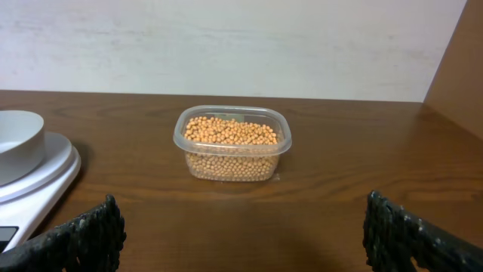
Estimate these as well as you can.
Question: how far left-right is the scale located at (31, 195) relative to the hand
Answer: It's 23.9 centimetres to the left.

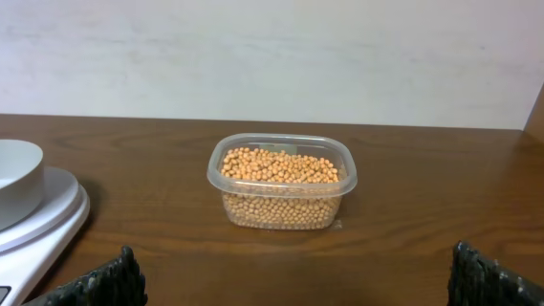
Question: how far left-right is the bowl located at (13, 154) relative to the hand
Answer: It's 29.0 centimetres to the left.

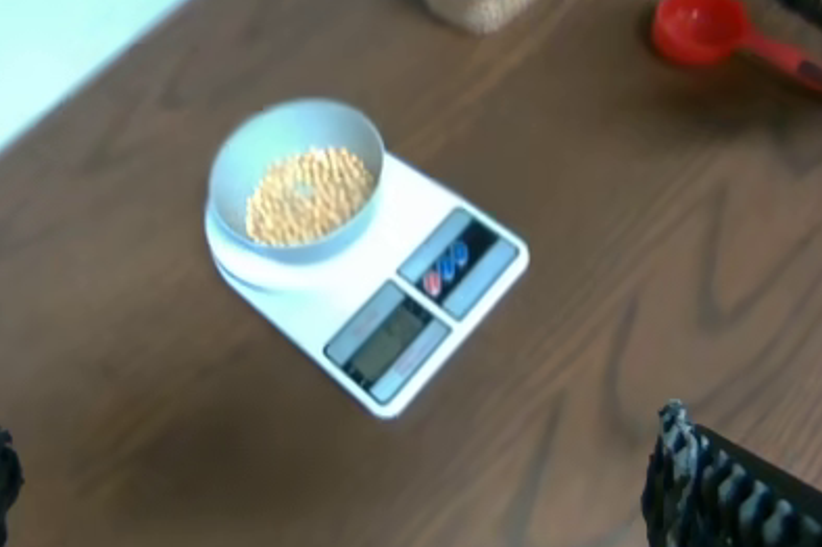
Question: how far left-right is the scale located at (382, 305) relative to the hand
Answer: It's 3.2 centimetres to the right.

